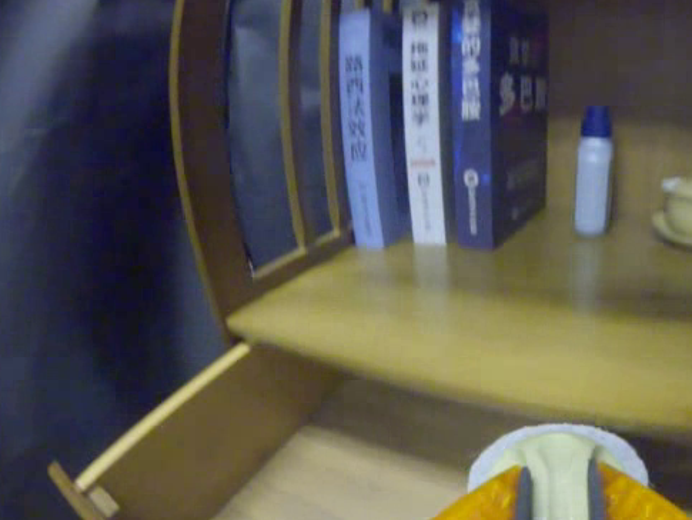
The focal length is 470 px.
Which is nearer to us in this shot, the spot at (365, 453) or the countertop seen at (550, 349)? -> Between the spot at (365, 453) and the countertop seen at (550, 349), the one more in the foreground is the countertop seen at (550, 349).
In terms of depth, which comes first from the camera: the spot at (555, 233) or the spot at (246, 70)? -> Weighing the spot at (555, 233) against the spot at (246, 70) for camera distance, the nearer is the spot at (555, 233).
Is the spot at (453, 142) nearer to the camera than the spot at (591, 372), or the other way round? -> Comparing the spot at (591, 372) with the spot at (453, 142), the nearer to the camera is the spot at (591, 372).
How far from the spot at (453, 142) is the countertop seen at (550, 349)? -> Going straight from the countertop seen at (550, 349) to the spot at (453, 142) covers 221 mm.
